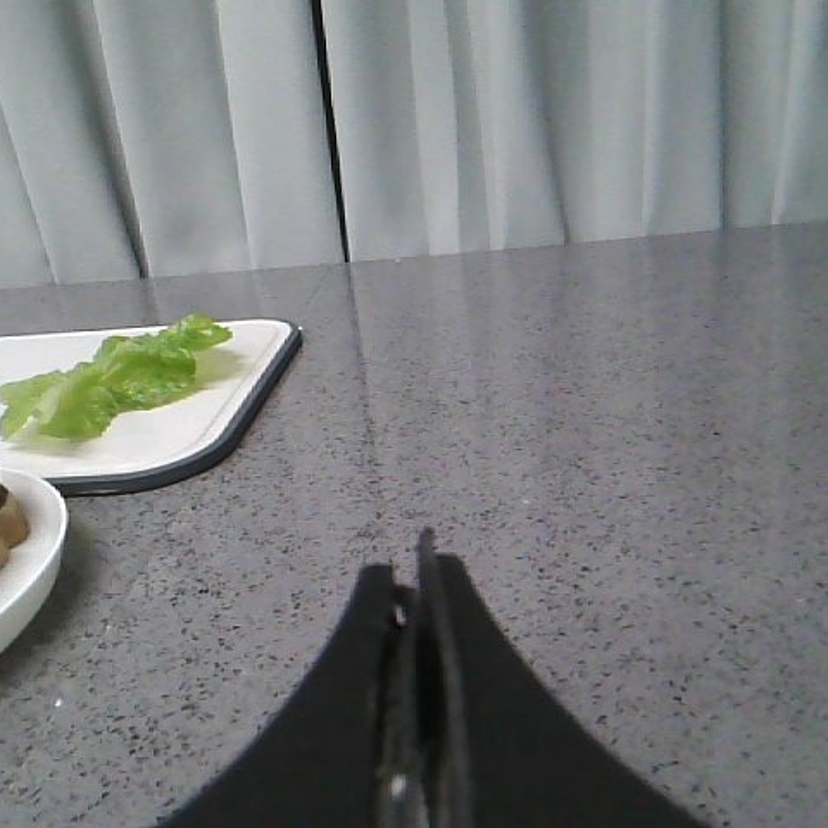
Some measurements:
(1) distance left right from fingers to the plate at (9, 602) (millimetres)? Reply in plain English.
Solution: To be in line with the plate at (9, 602), the fingertips should slide 128 millimetres to the left.
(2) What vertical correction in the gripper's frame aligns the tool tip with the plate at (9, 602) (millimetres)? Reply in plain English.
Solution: The TCP, moving up or down in the tool frame to center on the plate at (9, 602), needs to go 88 millimetres down.
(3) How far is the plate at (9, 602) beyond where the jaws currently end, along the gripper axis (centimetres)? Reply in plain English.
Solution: Measured along the approach axis, the fingertips are short of the plate at (9, 602) by 13.4 centimetres.
